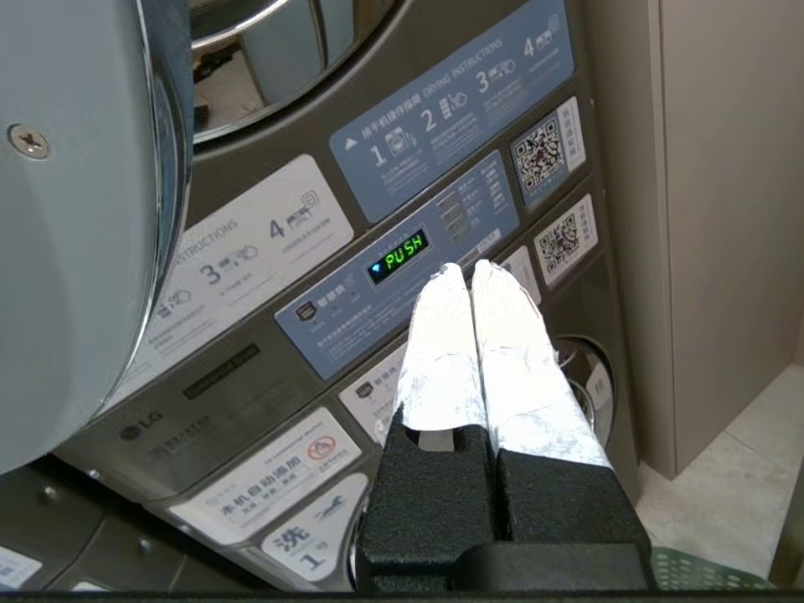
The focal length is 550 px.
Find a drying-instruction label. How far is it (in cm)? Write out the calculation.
Pixel: (311, 450)
Endpoints: (197, 530), (345, 432)
Span in pixels = √((345 − 197)² + (530 − 432)²) = 178 px
True span ≈ 18.8 cm
Distance from the camera = focal length × true span ÷ span in pixels = 550 × 18.8 ÷ 178 = 58.1 cm
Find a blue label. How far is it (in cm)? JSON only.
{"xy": [427, 126], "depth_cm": 49.6}
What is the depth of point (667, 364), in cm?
104.5
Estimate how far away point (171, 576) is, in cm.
62.9
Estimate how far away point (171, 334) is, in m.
0.451
